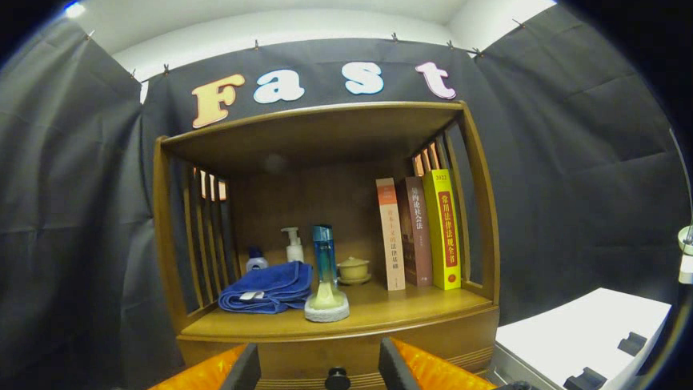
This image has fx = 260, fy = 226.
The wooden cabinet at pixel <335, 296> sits 43.4 cm from the camera.
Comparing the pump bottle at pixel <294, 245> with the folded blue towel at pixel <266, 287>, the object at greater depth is the pump bottle.
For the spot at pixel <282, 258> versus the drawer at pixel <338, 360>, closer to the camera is the drawer at pixel <338, 360>.
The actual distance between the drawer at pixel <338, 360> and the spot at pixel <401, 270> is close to 27.9 cm.
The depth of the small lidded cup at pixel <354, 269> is 63.2 cm.
